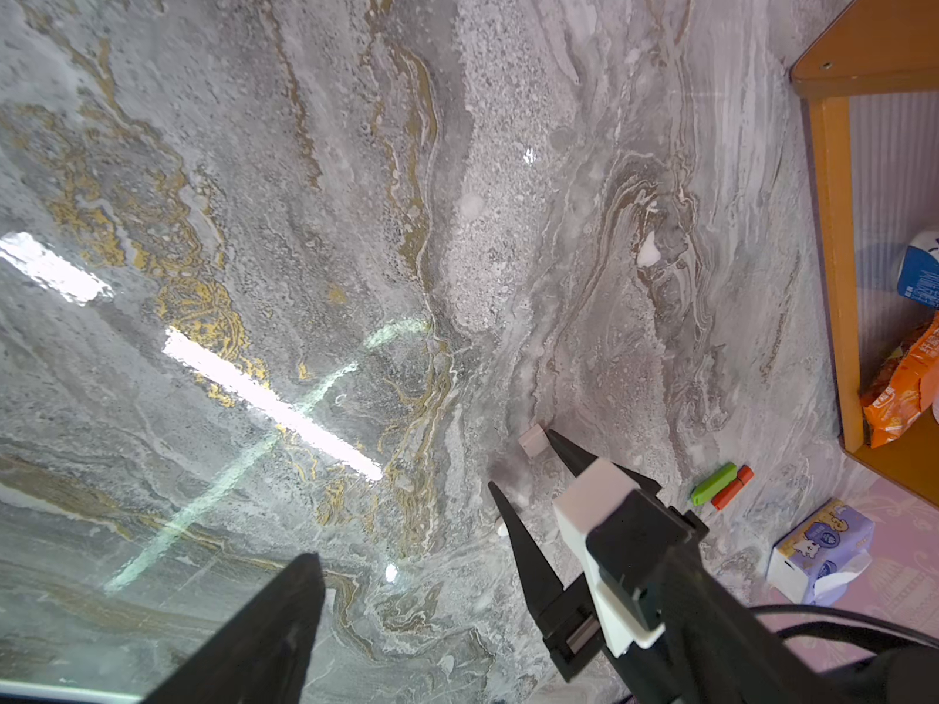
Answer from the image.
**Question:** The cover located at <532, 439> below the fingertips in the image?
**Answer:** No.

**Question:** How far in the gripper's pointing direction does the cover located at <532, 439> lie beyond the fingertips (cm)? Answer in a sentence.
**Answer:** Along the gripper's pointing direction, the cover located at <532, 439> lies ahead of the fingertips by 15.6 centimeters.

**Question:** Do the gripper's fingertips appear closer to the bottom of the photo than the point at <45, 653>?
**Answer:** No.

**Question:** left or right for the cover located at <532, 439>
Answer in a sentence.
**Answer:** The side of the gripper that the cover located at <532, 439> is on is the right.

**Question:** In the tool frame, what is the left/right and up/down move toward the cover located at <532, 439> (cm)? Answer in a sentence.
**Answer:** The in-plane displacement from the gripper axis to the cover located at <532, 439> amounts to 2.8 centimeters to the right and 9.1 centimeters down.

